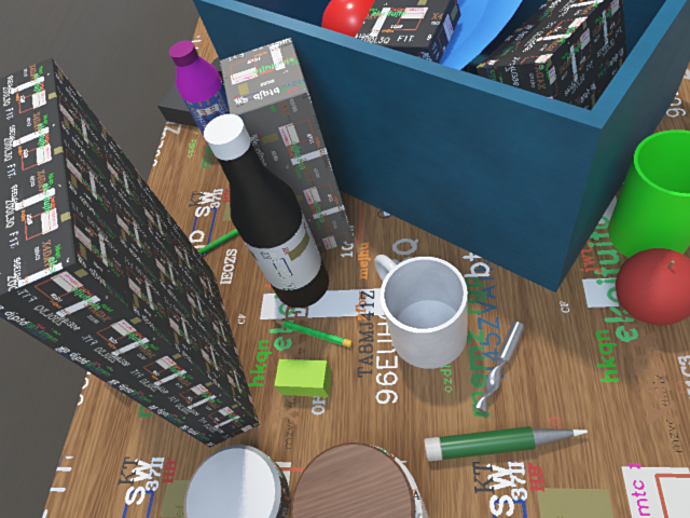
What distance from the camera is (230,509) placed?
447 mm

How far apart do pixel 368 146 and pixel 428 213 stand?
9.4 centimetres

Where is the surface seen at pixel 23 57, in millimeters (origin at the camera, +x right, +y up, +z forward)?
(-483, 302, 819)

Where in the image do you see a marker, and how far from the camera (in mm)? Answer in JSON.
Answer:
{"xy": [494, 441], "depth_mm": 453}

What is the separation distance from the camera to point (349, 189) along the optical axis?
0.635 metres

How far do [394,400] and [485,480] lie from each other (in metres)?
0.103

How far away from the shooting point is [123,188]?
41.3 centimetres

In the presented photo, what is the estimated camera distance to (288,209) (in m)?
0.464

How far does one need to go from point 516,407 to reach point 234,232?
1.186ft

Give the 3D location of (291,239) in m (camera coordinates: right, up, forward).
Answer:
(-0.047, 0.018, 0.484)

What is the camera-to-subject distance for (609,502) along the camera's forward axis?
16.94 inches

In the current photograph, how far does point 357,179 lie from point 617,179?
26.2cm

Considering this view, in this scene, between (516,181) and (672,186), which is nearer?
(516,181)

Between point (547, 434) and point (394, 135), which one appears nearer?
point (547, 434)

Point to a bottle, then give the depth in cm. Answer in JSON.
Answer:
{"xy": [198, 84], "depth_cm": 64.5}

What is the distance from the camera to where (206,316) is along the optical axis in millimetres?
495

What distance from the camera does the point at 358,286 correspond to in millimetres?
578

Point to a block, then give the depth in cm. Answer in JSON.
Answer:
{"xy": [303, 378], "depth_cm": 50.5}

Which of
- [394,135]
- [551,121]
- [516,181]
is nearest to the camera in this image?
[551,121]

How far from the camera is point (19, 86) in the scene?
367 mm
